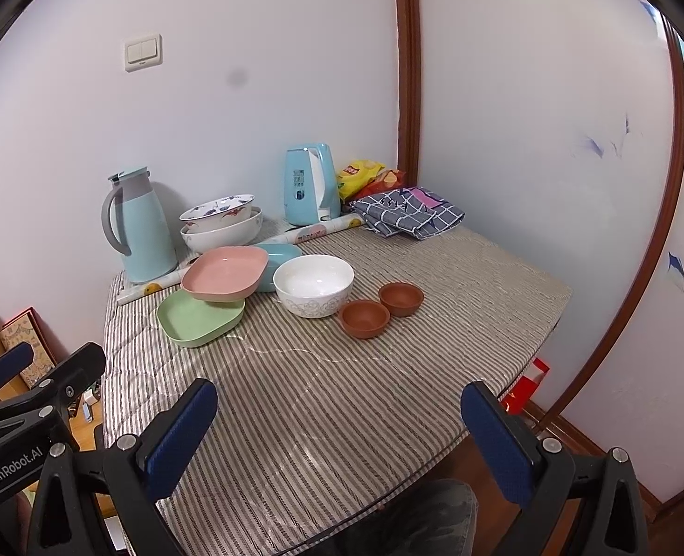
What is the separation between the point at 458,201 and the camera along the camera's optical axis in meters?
0.89

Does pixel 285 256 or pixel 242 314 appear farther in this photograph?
pixel 285 256

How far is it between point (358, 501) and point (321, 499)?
0.121 feet

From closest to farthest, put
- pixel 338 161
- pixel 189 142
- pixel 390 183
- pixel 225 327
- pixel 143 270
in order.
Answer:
pixel 225 327 → pixel 143 270 → pixel 189 142 → pixel 390 183 → pixel 338 161

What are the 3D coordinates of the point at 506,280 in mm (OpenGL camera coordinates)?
(345, 0, -533)

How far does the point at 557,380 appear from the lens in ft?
2.36

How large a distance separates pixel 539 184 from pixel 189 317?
0.88 meters

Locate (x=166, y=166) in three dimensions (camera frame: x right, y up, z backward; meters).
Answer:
(-0.414, 0.275, -0.555)

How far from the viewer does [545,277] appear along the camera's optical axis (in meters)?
0.55

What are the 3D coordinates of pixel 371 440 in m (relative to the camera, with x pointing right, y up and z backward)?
(0.033, -0.173, -0.272)

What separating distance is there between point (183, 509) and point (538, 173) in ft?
3.18

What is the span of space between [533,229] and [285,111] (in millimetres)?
759

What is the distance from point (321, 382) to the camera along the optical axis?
1.105 ft

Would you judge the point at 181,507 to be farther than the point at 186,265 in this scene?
No

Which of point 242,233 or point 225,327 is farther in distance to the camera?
point 242,233

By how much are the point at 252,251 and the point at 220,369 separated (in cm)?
22.8

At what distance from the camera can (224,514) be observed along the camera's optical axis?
0.623 feet

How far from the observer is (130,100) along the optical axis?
422mm

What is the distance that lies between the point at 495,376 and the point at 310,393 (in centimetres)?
25.0

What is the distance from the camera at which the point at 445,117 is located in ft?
2.60

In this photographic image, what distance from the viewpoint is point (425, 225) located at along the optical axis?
0.71 m

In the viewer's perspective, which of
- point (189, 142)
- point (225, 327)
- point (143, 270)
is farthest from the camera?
point (189, 142)

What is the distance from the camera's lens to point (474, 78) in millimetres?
636
